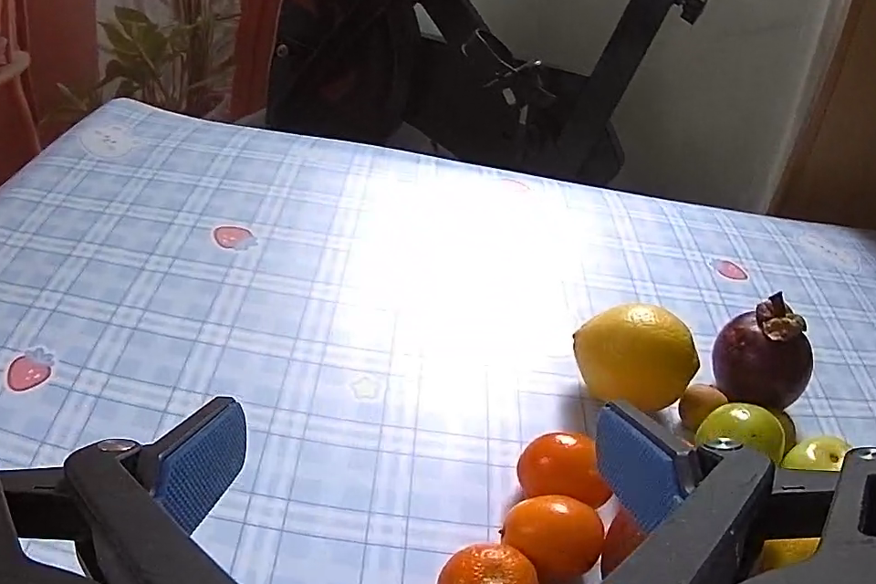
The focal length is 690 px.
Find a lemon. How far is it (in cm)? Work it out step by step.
Pixel: (633, 352)
Edge pixels: (583, 378), (692, 337)
Size in the image = √((692 - 583)² + (378 - 337)²) = 116 px
Physical size ≈ 5.8 cm
Distance from the camera = focal length · physical size / size in the image = 690 · 5.8 / 116 = 34.5 cm
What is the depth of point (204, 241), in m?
0.410
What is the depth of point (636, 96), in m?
1.327
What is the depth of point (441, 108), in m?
1.196
